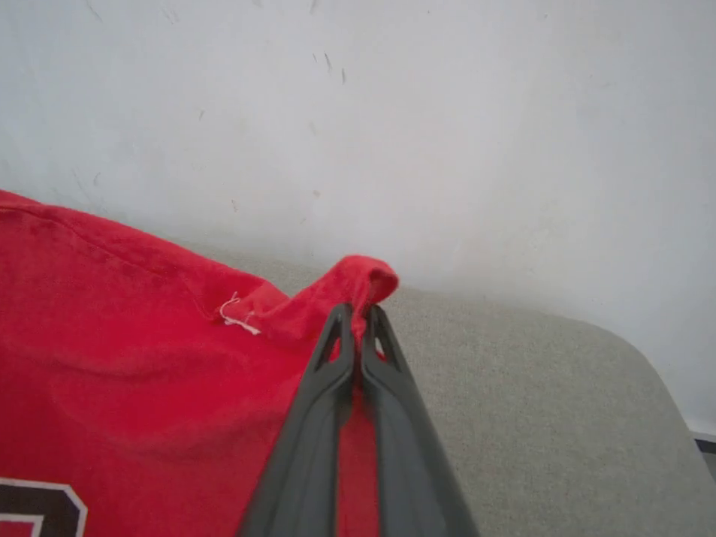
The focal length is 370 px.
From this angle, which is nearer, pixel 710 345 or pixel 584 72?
pixel 584 72

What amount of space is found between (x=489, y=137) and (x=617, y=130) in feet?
0.431

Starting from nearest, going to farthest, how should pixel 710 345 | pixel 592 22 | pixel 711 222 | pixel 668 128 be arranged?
pixel 592 22 → pixel 668 128 → pixel 711 222 → pixel 710 345

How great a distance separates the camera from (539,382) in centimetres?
35.3

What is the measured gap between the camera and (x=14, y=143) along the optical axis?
1.816 ft

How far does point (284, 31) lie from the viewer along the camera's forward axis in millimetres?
387

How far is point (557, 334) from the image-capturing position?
1.364 feet

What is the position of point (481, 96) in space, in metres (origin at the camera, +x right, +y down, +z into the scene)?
(0.131, -0.184, 0.393)

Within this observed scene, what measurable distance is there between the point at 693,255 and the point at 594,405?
278mm

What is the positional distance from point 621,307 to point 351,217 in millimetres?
413

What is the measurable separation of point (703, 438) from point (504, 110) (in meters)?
0.728

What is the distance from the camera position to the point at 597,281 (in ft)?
1.684

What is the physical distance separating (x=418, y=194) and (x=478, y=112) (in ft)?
0.396

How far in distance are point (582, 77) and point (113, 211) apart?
2.232 ft

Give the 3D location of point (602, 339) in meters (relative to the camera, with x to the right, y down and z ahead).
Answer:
(0.282, 0.082, 0.426)

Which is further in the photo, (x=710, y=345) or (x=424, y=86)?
(x=710, y=345)

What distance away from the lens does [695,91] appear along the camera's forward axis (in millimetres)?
352

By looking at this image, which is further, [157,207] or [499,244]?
[157,207]

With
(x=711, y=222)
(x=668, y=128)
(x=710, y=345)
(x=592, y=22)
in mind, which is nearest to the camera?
(x=592, y=22)

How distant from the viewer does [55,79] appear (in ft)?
1.545

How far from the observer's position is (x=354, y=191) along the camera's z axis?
0.495 m

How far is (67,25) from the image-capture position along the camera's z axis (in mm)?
421

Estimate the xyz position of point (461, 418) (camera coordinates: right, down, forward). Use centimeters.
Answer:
(8.6, 12.5, 30.8)
